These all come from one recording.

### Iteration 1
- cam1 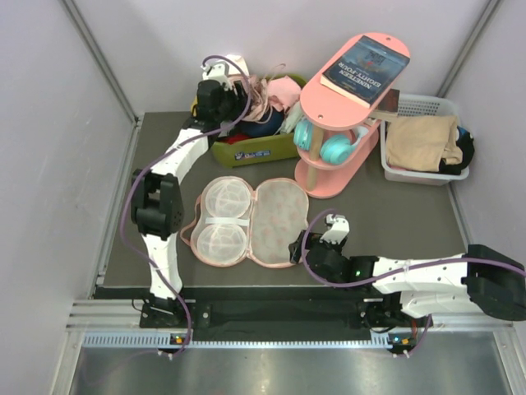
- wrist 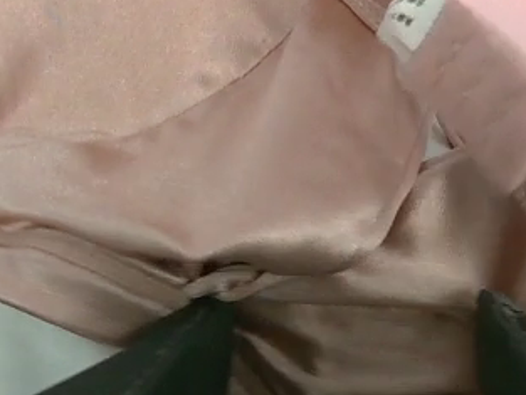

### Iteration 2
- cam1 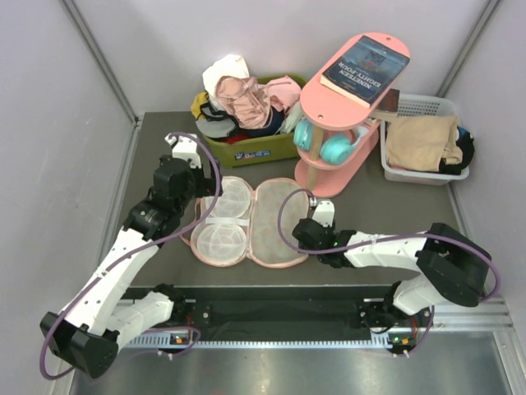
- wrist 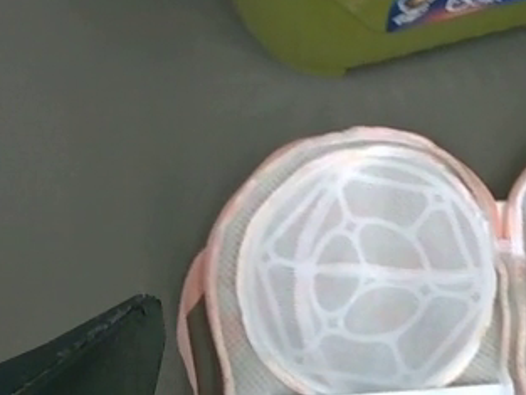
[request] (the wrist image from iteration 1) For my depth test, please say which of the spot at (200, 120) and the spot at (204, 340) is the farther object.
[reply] It's the spot at (200, 120).
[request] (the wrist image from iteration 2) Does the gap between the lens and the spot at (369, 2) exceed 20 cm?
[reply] Yes
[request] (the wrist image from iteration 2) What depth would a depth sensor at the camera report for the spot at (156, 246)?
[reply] That's 40.3 cm.
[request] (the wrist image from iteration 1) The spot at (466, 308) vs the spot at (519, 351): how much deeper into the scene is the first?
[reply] The spot at (466, 308) is farther by 3.4 cm.
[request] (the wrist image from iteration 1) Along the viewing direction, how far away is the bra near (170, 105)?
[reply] Somewhere near 15.3 cm.
